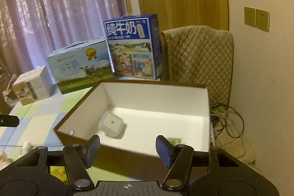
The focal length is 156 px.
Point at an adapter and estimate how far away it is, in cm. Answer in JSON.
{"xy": [112, 123], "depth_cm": 44.7}
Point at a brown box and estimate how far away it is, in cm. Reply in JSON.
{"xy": [117, 159], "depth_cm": 29.5}
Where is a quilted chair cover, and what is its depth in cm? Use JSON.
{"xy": [200, 57], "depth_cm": 71.7}
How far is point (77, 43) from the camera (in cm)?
66.8
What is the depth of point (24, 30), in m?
1.322
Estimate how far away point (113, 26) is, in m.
0.618
